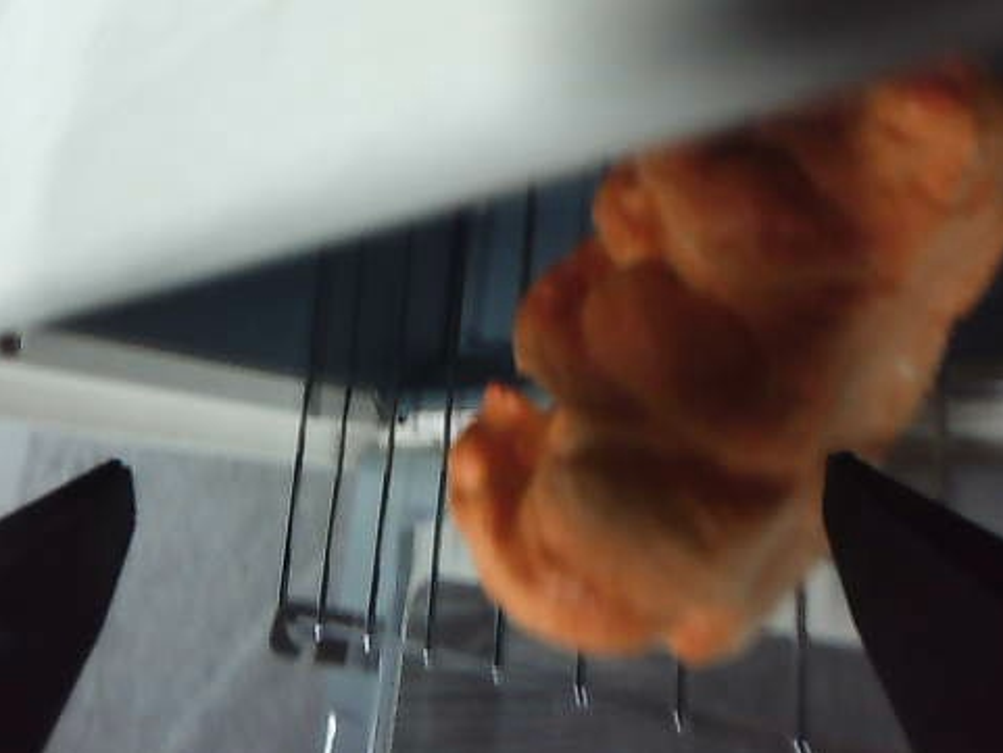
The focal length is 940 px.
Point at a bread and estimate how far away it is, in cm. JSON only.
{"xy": [774, 280], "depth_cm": 12.3}
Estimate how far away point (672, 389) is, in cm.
12.8
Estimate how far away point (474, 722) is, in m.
0.299
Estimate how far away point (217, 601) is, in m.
0.435
